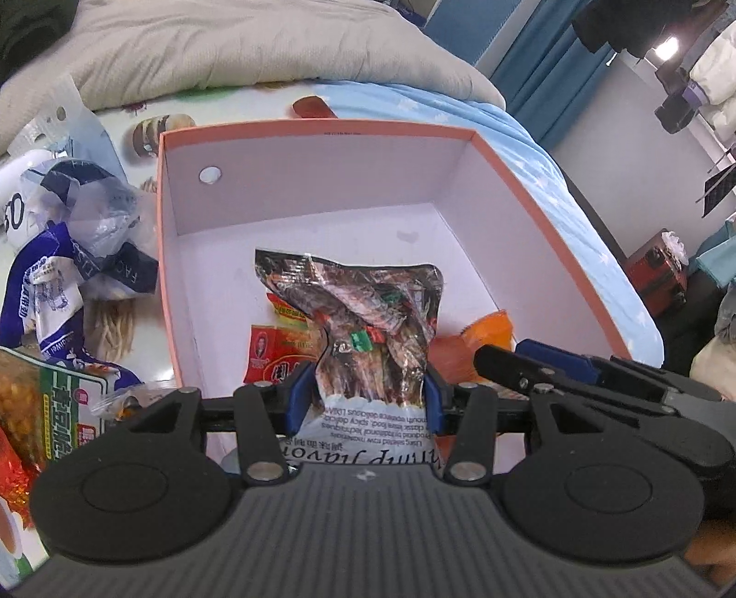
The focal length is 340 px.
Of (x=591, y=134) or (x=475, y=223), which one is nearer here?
(x=475, y=223)

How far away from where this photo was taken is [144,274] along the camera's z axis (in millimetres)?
205

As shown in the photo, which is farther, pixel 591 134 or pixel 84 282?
pixel 591 134

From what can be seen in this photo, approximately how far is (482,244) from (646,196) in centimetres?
189.7

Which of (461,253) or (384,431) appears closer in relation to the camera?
(384,431)

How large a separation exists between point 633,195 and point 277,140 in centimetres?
211.1

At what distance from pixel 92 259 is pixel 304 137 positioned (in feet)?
0.622

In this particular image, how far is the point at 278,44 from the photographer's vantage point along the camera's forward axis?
1.359 ft

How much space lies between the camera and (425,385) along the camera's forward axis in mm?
124

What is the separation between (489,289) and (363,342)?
0.872ft

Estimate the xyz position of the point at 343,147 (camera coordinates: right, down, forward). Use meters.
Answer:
(-0.021, -0.122, 0.282)

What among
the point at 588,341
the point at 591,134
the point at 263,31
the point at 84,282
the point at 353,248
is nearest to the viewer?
the point at 84,282

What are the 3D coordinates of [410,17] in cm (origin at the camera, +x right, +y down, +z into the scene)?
(20.4, -131.8, 128.0)

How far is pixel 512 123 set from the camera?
0.644 metres

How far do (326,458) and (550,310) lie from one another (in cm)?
26.5

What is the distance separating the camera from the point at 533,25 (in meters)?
1.445

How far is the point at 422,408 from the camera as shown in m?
0.121

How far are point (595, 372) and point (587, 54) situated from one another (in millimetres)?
2078

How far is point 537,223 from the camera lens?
286 millimetres

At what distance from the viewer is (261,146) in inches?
9.60

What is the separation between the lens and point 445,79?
568mm

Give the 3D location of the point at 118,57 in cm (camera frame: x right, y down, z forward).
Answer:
(-33.8, -31.4, 29.0)

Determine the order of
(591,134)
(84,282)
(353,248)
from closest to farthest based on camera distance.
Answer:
(84,282), (353,248), (591,134)
